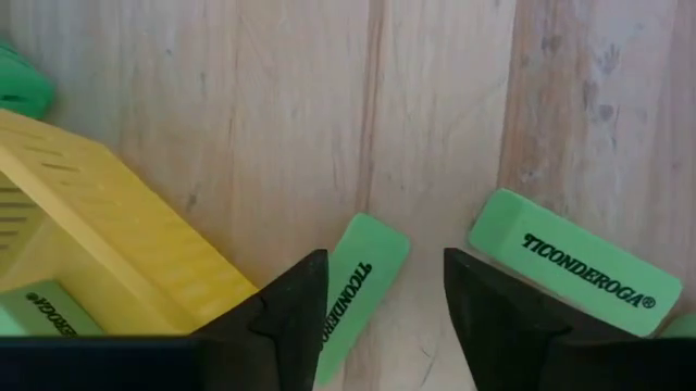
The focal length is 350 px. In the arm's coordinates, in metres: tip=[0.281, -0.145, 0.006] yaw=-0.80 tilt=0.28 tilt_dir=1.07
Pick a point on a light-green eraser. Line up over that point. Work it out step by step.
Light-green eraser: pixel (610, 282)
Spot straight below the gripper: (383, 247)
Error right in the picture: about 0.073 m
Error up in the picture: about -0.008 m
Picture right, in the arm's axes = (cos(yaw), sin(yaw)) = (cos(-0.80), sin(-0.80)) = (0.697, -0.717)
Picture up, in the arm's axes = (-sin(yaw), cos(yaw)) = (0.717, 0.697)
Move = error right * picture right + error up * picture up = 0.073 * (0.697, -0.717) + (-0.008) * (0.717, 0.697) = (0.045, -0.058) m
Goal = tip + move = (0.281, -0.145) + (0.045, -0.058) = (0.326, -0.203) m
Length of the move = sqrt(0.045^2 + (-0.058)^2) = 0.073 m
Already lined up (within 0.02 m)? 0.073 >= 0.02, so no
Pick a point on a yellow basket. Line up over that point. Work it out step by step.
Yellow basket: pixel (92, 234)
Spot straight below the gripper: (383, 247)
Error right in the picture: about -0.077 m
Error up in the picture: about 0.011 m
Picture right, in the arm's axes = (cos(yaw), sin(yaw)) = (cos(-0.80), sin(-0.80)) = (0.697, -0.717)
Picture up, in the arm's axes = (-sin(yaw), cos(yaw)) = (0.717, 0.697)
Move = error right * picture right + error up * picture up = -0.077 * (0.697, -0.717) + 0.011 * (0.717, 0.697) = (-0.046, 0.063) m
Goal = tip + move = (0.281, -0.145) + (-0.046, 0.063) = (0.235, -0.082) m
Length of the move = sqrt((-0.046)^2 + 0.063^2) = 0.078 m
Already lined up (within 0.02 m)? 0.078 >= 0.02, so no
